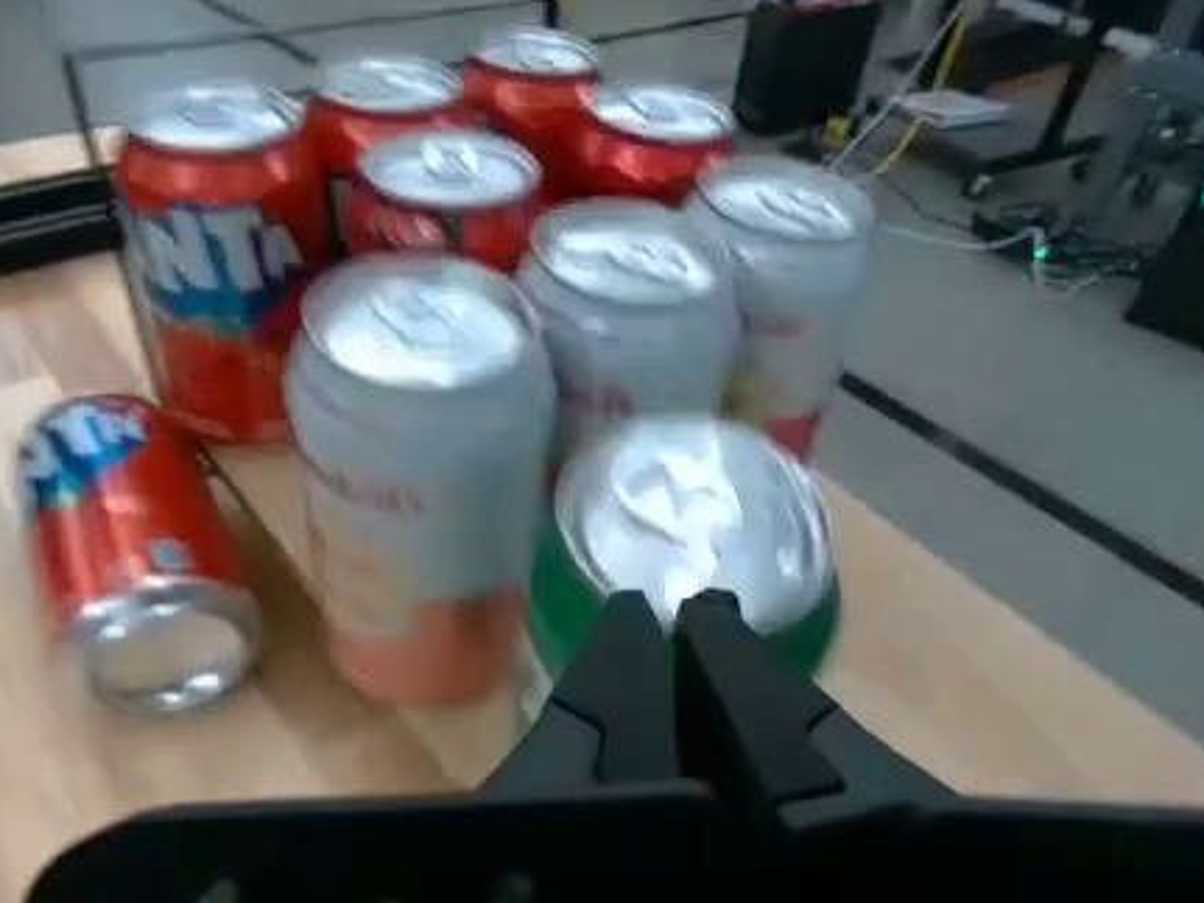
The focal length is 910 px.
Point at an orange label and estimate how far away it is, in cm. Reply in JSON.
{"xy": [414, 476], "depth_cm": 21.4}
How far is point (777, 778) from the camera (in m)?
0.065
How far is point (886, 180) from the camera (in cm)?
289.8
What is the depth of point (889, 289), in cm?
235.7
